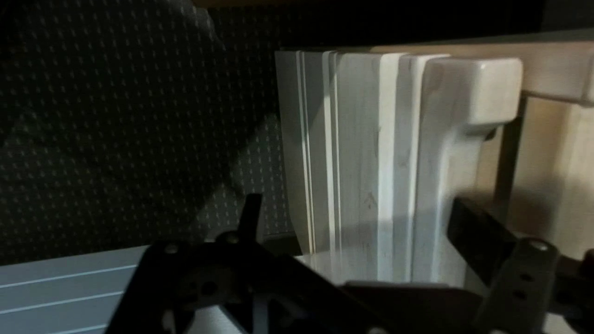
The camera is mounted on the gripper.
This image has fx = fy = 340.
> What is the depth value of the spot at pixel (281, 150)?
A. 142.4 cm
B. 55.7 cm
C. 227.7 cm
D. 89.1 cm
D.
> What distance separates the spot at pixel (522, 163) from the camera?
A. 20.4 cm
B. 9.2 cm
C. 13.7 cm
C.
> distance from camera to the spot at pixel (478, 311)?
A. 2.2 cm
B. 4.2 cm
C. 7.8 cm
D. 1.2 cm
C.
> How far is the spot at pixel (65, 183) from me, looking through this camera?
A. 52.5 cm
B. 82.5 cm
C. 21.2 cm
D. 33.4 cm
B.
> Guess how far the spot at pixel (34, 65) is from the lens.
A. 73.2 cm
B. 159.4 cm
A.
> Which is nearest the camera out of the spot at pixel (210, 139) and the spot at pixel (387, 165)?
A. the spot at pixel (210, 139)
B. the spot at pixel (387, 165)
B.
